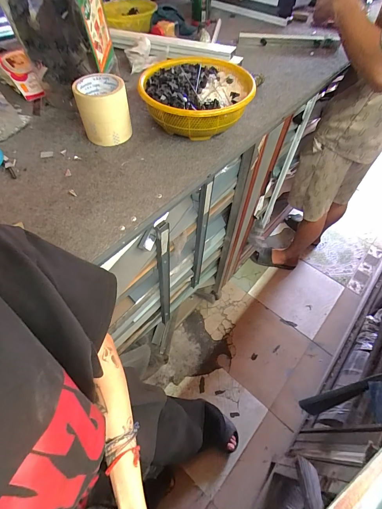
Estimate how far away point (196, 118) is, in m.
0.522
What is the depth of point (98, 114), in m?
0.475
